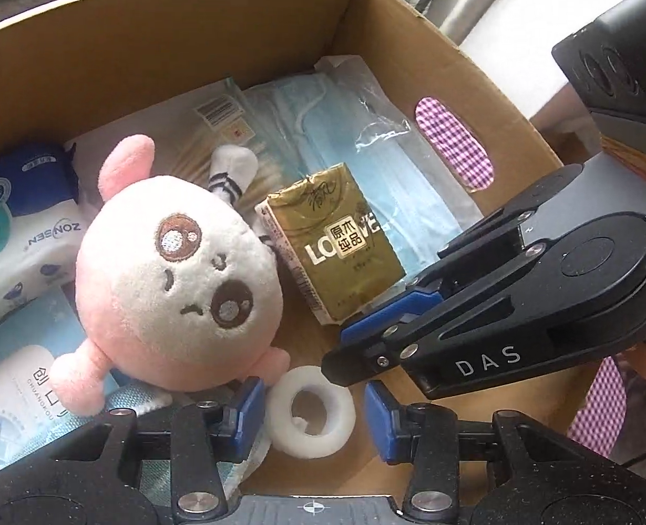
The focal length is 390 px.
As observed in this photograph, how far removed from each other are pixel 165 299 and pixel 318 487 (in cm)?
12.7

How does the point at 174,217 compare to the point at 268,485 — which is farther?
the point at 268,485

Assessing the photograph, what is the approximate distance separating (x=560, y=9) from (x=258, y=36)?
2.633ft

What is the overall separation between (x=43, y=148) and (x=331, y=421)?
21.0 centimetres

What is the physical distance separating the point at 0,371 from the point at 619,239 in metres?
0.237

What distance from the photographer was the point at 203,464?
0.219ft

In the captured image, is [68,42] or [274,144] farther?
[274,144]

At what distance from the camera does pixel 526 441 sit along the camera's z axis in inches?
3.05

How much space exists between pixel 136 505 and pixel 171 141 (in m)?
0.213

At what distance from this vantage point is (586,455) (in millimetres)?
63

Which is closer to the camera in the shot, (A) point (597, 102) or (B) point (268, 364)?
(A) point (597, 102)

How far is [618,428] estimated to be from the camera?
29.0cm

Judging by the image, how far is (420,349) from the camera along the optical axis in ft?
0.387

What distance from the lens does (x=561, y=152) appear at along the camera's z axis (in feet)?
3.383

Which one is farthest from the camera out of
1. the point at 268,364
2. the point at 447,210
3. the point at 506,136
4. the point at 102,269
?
the point at 447,210

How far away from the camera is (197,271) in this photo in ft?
0.438

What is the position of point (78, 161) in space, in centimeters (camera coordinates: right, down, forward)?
(-13.9, -6.1, 19.0)

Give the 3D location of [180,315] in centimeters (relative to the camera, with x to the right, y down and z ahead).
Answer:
(-5.0, 1.8, 13.2)

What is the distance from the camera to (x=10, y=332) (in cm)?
14.0

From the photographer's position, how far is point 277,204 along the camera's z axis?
0.191m

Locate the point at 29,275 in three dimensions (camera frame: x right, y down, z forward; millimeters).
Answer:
(-132, 3, 142)

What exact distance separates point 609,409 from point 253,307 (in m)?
0.370

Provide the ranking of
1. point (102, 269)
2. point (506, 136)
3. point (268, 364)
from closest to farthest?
point (102, 269), point (268, 364), point (506, 136)
